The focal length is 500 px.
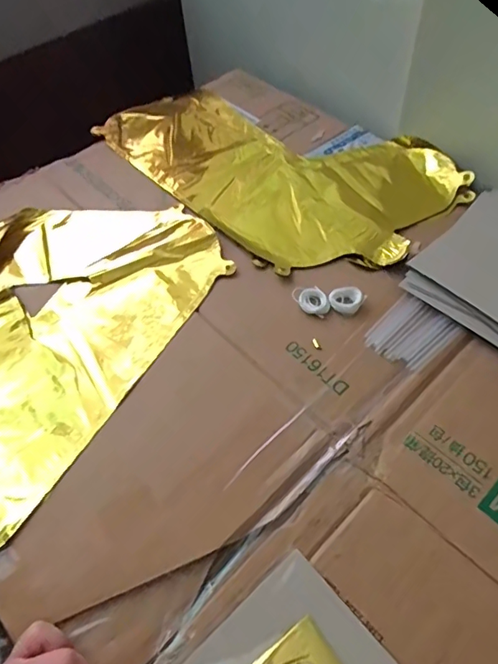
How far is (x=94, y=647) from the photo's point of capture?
12.47 inches

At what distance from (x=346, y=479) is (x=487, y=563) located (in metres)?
0.102

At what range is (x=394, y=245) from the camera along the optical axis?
0.482m

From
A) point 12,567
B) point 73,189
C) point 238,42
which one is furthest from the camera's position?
point 238,42

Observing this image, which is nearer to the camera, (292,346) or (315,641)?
(315,641)

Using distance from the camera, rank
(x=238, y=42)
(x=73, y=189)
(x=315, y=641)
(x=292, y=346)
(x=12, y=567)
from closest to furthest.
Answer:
1. (x=315, y=641)
2. (x=12, y=567)
3. (x=292, y=346)
4. (x=73, y=189)
5. (x=238, y=42)

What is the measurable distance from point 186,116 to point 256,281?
0.975 ft

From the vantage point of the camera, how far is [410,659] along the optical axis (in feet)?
0.989

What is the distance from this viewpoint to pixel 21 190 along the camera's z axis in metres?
0.582

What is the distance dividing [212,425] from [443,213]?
1.090 feet

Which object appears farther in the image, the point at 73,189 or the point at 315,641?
the point at 73,189

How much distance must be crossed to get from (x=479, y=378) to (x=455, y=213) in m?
0.202

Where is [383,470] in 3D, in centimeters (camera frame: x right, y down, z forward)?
(9.8, 10.1, 36.3)

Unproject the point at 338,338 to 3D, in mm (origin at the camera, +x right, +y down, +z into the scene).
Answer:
(78, 6, 434)

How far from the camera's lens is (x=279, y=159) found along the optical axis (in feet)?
1.918

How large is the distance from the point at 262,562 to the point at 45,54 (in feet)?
2.967

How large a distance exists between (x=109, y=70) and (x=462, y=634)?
105.4 centimetres

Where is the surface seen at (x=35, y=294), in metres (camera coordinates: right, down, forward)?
(-0.205, -0.036, 0.478)

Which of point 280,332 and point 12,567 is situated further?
point 280,332

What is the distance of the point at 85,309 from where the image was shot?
18.07 inches

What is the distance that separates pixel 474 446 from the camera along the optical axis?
370mm

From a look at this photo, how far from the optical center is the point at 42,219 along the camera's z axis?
1.756 feet

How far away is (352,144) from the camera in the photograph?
602mm
